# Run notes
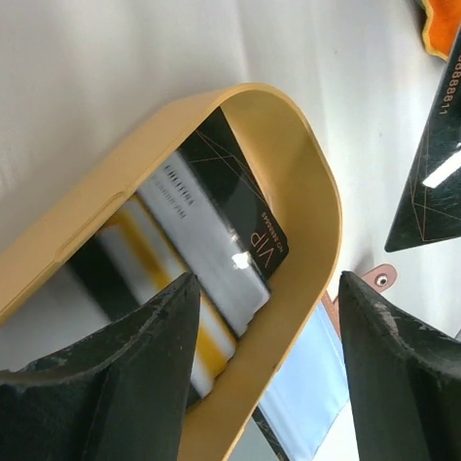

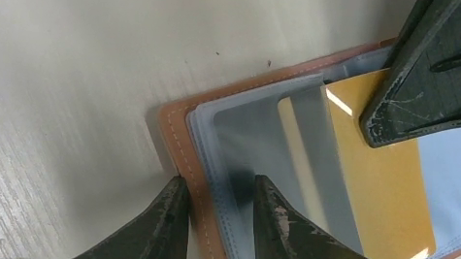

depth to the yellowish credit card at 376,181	173 mm
